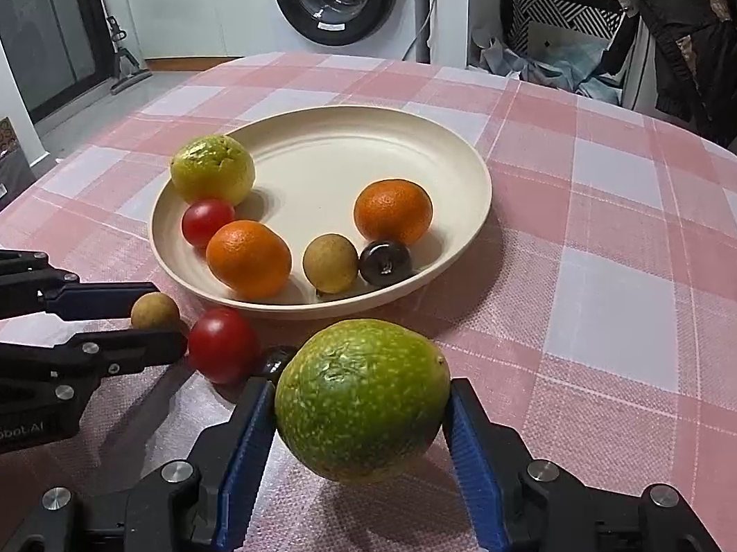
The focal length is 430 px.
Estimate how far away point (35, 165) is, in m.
1.280
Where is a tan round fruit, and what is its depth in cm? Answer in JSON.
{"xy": [332, 255], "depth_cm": 19.6}
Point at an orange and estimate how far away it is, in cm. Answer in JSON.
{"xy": [247, 255], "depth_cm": 18.5}
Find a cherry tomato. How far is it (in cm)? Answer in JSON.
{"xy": [205, 215], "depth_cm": 22.5}
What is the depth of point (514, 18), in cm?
144.4
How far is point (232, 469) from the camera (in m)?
0.078
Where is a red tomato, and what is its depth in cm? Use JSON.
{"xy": [224, 350], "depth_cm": 16.6}
